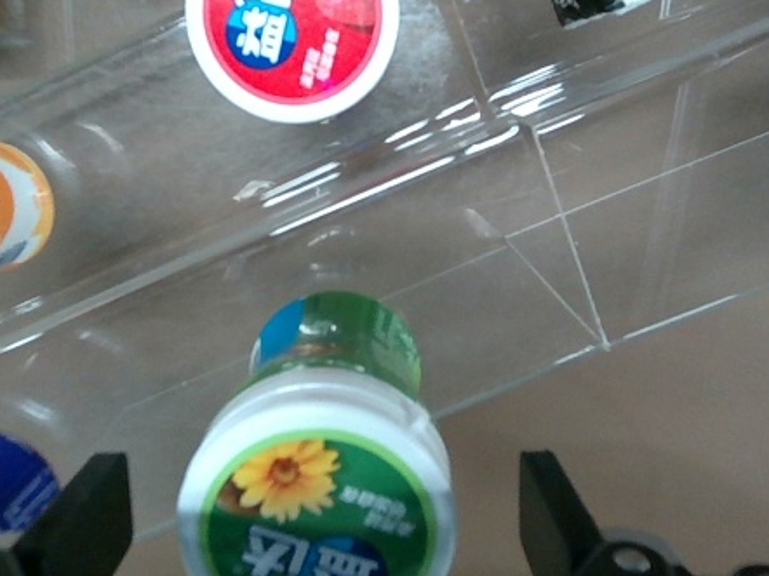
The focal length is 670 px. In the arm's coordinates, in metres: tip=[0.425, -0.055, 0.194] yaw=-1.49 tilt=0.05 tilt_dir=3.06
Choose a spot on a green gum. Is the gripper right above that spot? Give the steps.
Green gum: pixel (319, 533)
Where the gripper would land: (331, 459)
Offset right in the picture ≈ 0.000 m
Offset up in the picture ≈ 0.001 m
Picture right, in the arm's axes = (cos(yaw), sin(yaw)) = (cos(-1.49), sin(-1.49)) = (0.081, -0.997)
Picture up, in the arm's axes = (-sin(yaw), cos(yaw)) = (0.997, 0.081)
Move = offset right * picture right + offset up * picture up = 0.000 * (0.081, -0.997) + 0.001 * (0.997, 0.081) = (0.001, 0.000) m
Target = tip + move = (0.425, -0.055) + (0.001, 0.000) = (0.426, -0.055) m
Length of the move = sqrt(0.001^2 + 0.000^2) = 0.001 m
Lined up (within 0.02 m)? 0.001 < 0.02, so yes
